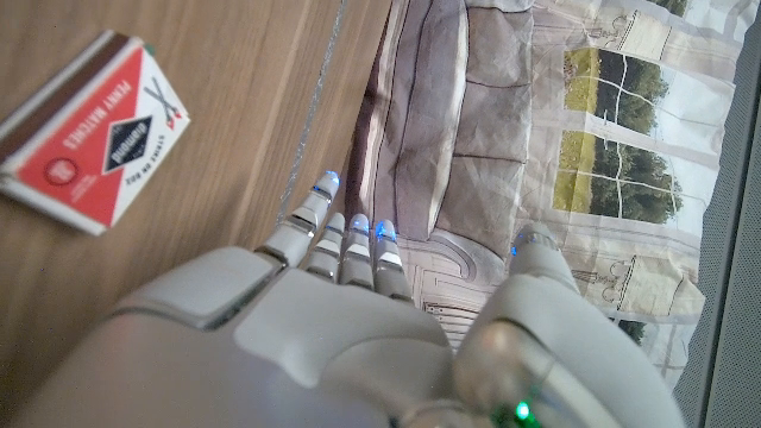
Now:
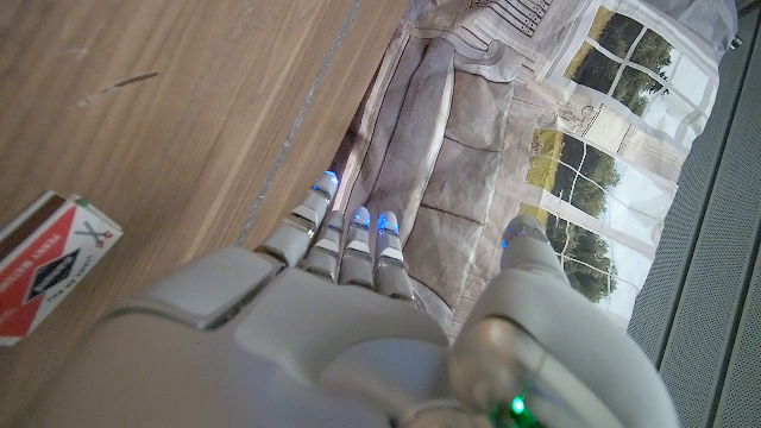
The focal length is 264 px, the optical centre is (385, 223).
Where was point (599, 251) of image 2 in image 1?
[658, 168]
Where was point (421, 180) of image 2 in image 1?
[449, 130]
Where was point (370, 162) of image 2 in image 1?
[393, 121]
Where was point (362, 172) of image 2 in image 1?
[386, 134]
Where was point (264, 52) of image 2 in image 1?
out of view
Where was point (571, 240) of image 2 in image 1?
[624, 162]
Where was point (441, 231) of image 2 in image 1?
[480, 178]
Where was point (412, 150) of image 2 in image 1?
[434, 101]
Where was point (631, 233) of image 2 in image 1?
[689, 145]
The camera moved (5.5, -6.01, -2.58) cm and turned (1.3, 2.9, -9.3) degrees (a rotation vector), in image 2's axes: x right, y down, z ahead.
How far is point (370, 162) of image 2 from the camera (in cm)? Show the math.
In image 1: (393, 121)
Lens distortion: small, but non-square pixels can throw off triangulation
Depth by eye ~ 61.7 cm
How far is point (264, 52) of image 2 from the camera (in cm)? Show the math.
In image 1: out of view, so can't triangulate
Depth by eye ~ 20.6 cm
